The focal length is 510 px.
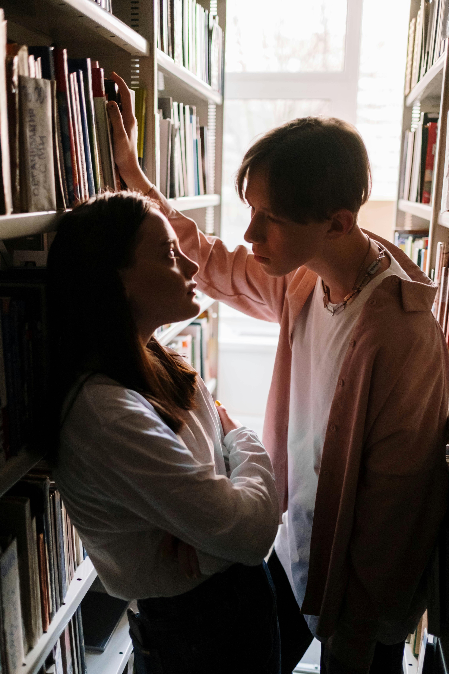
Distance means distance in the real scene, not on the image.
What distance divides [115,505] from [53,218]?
49cm

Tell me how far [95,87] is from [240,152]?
2.44m

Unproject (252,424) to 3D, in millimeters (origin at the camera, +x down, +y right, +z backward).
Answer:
(612, 195, -3553)

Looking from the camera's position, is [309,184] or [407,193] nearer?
[309,184]

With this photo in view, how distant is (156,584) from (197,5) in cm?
195

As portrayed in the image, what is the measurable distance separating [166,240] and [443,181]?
96 cm

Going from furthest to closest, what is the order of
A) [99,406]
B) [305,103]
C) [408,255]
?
[305,103] → [408,255] → [99,406]

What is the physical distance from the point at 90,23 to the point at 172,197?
2.42ft

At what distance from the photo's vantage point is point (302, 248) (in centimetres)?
104

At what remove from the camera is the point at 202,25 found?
1.96 meters

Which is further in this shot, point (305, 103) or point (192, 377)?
point (305, 103)

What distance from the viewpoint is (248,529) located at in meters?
0.83

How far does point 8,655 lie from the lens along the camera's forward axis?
816 millimetres

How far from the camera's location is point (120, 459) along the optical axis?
0.74 metres

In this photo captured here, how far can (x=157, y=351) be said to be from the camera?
110 cm

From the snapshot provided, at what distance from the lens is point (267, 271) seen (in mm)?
1086

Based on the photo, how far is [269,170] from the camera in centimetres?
101

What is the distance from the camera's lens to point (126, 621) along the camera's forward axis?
1.50m

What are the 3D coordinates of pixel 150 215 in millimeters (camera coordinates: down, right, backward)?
(-216, -132, -911)

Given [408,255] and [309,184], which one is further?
[408,255]

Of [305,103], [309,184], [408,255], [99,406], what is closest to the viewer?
[99,406]

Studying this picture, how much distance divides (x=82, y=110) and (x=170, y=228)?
0.96 ft

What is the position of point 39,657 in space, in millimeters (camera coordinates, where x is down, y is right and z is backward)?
(567, -328, -900)
